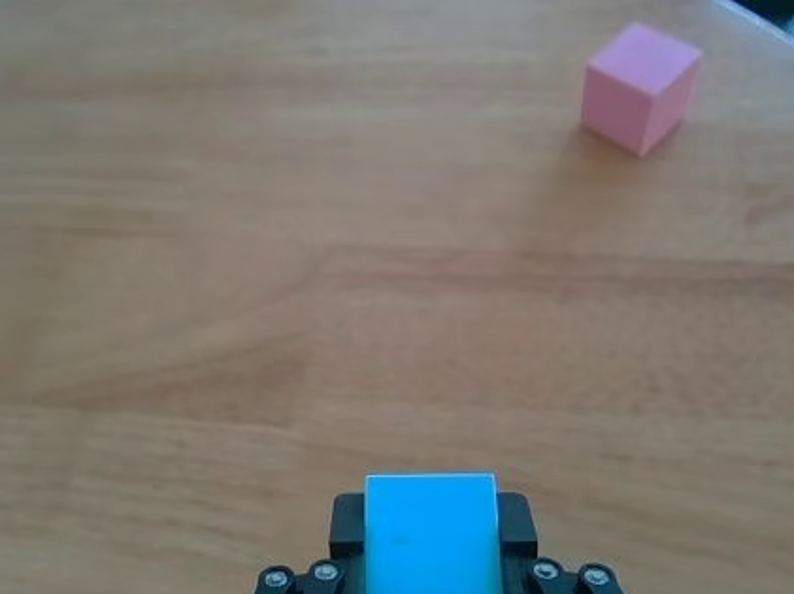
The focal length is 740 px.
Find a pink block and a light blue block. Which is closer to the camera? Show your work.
Pink block: at (640, 80), depth ≈ 26.6 cm
Light blue block: at (429, 523), depth ≈ 15.9 cm
Depths: 15.9 < 26.6
Closer to the camera: light blue block
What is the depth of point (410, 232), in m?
0.281
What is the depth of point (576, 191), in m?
0.282
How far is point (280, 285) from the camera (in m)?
0.275
